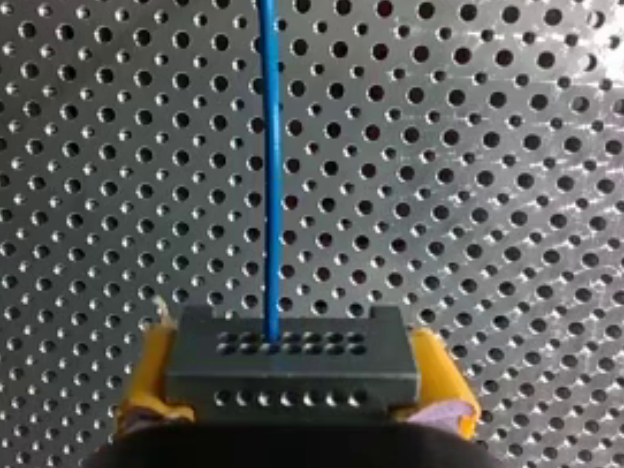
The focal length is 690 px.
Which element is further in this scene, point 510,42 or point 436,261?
point 436,261

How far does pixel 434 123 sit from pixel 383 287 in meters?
0.093

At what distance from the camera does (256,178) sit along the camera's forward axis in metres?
0.371

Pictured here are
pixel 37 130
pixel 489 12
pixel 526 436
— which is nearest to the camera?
pixel 489 12

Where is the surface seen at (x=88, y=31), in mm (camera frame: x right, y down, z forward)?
(-114, -103, 352)

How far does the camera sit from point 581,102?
0.355 m

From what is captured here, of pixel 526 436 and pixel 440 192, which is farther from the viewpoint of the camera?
pixel 526 436

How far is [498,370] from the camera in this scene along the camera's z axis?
1.304 ft

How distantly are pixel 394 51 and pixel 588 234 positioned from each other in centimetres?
13.9

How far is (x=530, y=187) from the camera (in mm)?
365

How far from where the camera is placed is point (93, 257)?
388 mm

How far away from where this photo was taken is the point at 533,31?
13.49 inches

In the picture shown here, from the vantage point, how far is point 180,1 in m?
0.350

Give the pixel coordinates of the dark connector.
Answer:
[293,358]

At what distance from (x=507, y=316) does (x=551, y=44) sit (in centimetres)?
14.4

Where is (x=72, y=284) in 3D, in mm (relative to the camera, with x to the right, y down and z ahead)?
(-138, 29, 394)

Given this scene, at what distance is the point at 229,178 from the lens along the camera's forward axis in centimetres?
37.1

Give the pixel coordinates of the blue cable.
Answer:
[268, 148]

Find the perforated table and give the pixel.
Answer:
[537,185]

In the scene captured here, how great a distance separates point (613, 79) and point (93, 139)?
26.6cm
